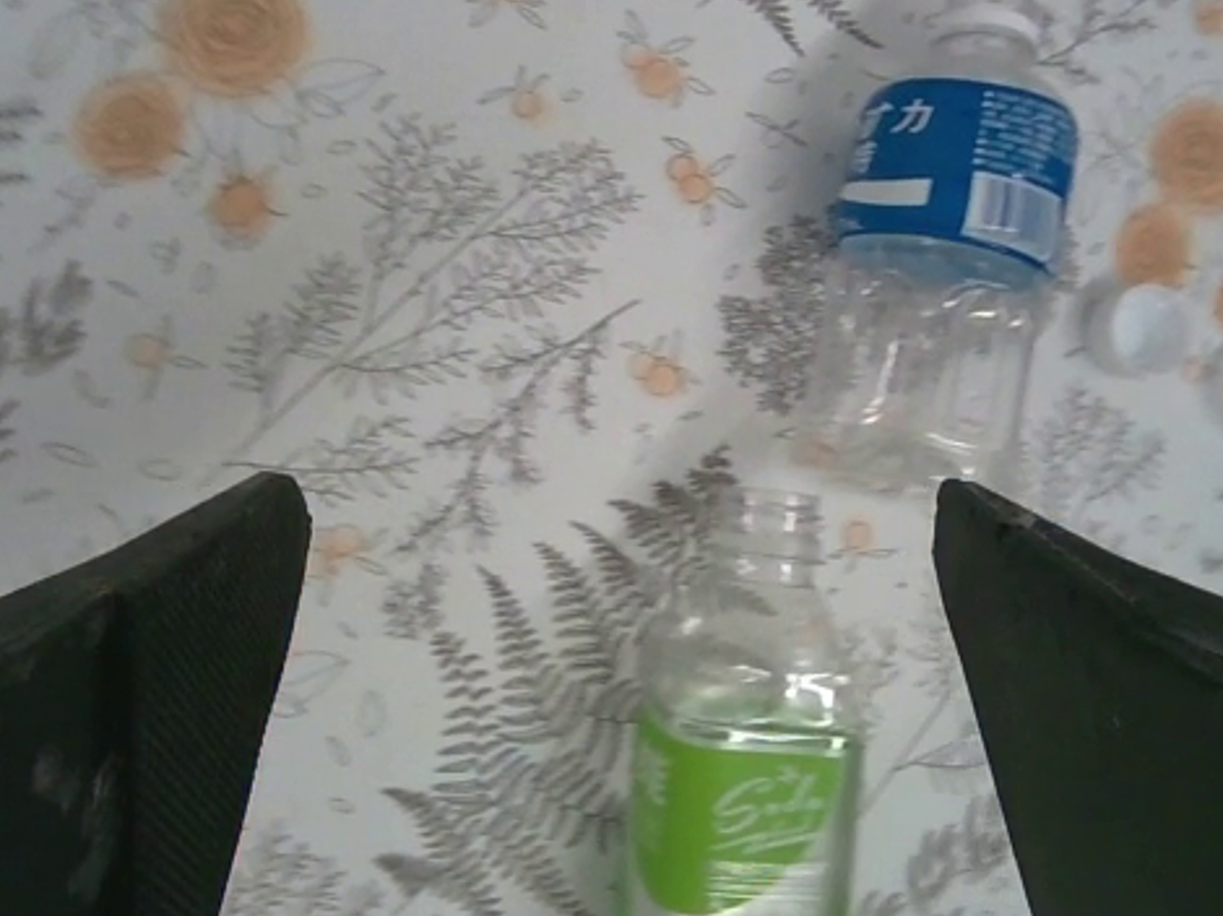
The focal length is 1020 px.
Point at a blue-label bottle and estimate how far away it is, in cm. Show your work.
Position in the image: (948, 186)
Endpoints: (833, 214), (1061, 252)
Size in pixels = √((1061 − 833)² + (252 − 214)²) = 231 px
Real size ≈ 6.3 cm
Depth = focal length × real size / size in pixels = 1020 × 6.3 / 231 = 27.8 cm
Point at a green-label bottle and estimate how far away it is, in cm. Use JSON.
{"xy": [748, 823], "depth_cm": 25.0}
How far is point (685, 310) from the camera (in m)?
0.318
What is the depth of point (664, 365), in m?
0.316
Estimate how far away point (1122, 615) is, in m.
0.091
